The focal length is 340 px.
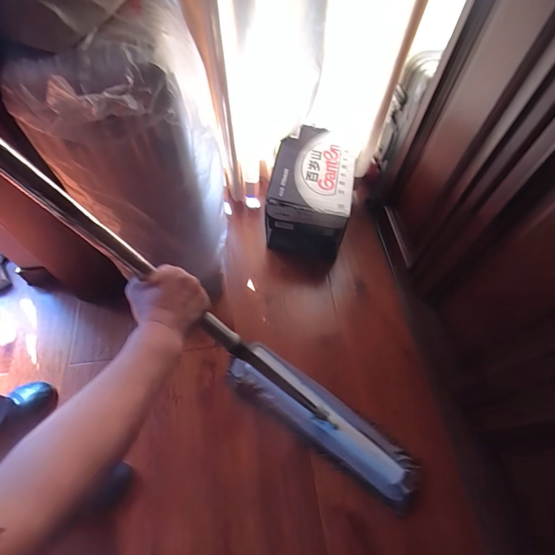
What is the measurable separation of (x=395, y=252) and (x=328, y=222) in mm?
272

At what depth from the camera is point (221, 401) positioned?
992mm

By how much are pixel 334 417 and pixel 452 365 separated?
0.348 metres

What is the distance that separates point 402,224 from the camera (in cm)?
115.6

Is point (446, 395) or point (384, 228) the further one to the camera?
point (384, 228)

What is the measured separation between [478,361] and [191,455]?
78.7cm

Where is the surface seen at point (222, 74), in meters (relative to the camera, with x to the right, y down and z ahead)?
(-0.144, -0.538, 0.911)

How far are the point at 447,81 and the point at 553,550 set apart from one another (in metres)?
1.071

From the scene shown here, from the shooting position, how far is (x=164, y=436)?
961 millimetres

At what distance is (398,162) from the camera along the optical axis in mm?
1163

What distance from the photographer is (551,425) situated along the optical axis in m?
0.641

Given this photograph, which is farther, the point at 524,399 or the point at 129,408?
the point at 524,399

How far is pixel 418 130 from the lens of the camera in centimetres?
104.8

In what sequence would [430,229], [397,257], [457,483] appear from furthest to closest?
1. [397,257]
2. [430,229]
3. [457,483]

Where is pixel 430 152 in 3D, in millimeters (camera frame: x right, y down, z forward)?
(465, -381, 1046)

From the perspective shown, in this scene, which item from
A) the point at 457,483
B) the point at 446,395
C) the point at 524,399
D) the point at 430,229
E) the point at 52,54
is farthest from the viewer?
the point at 430,229

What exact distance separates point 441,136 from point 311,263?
1.816 feet

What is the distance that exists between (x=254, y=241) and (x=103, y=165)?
0.682 m

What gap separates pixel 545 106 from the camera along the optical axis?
1.949 feet

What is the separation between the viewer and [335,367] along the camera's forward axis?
3.513ft

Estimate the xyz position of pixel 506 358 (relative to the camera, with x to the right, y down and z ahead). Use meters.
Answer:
(0.509, 0.180, 0.766)

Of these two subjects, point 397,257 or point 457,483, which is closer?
point 457,483

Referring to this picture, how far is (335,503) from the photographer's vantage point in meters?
0.875
